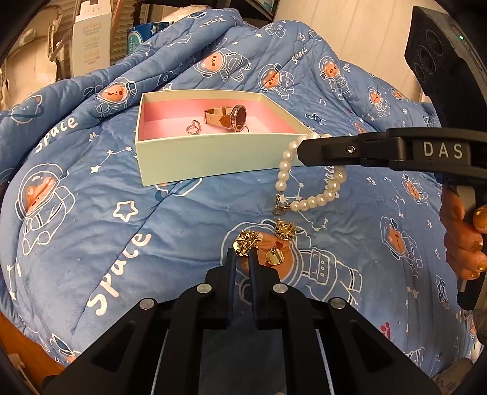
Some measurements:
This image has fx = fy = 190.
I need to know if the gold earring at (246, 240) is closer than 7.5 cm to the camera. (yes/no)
No
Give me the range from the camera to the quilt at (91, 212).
11.9 cm
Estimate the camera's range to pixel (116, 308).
8.3 cm
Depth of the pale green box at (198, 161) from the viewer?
16.5 cm
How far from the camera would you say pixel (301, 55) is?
34.5 cm
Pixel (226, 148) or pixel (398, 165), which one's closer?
Pixel (398, 165)
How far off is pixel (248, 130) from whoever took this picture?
26.8 cm
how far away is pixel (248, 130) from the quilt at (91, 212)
23.4 cm
